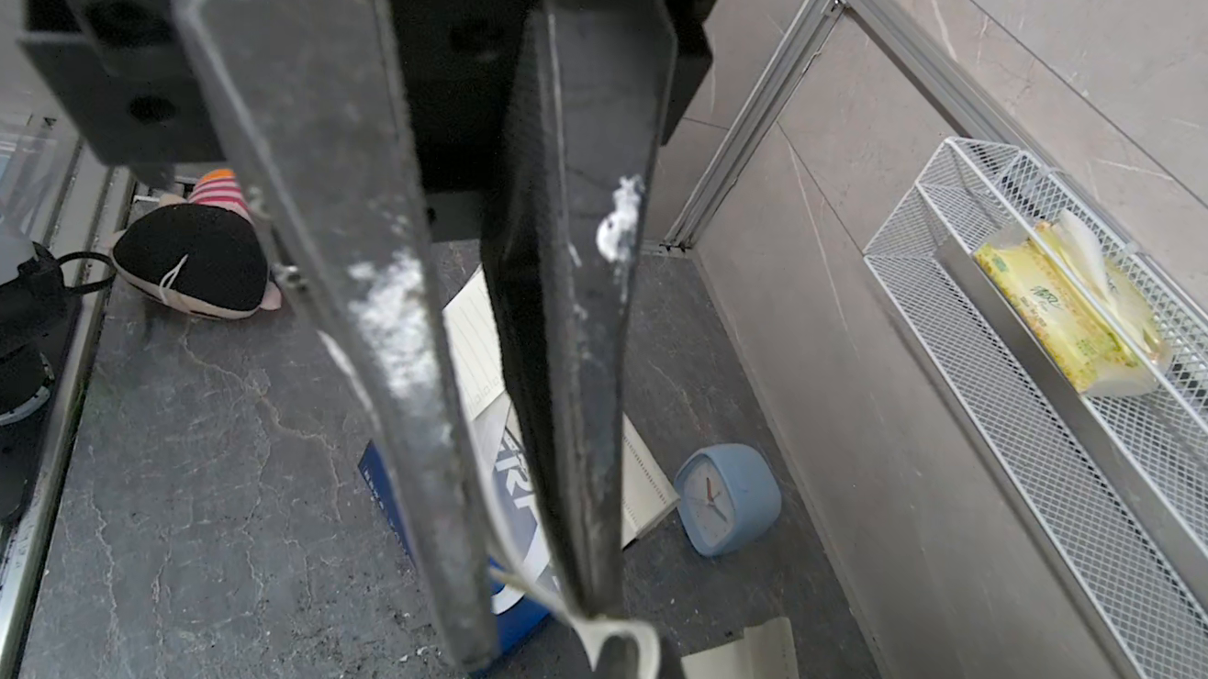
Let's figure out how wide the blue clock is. 4.2 in.
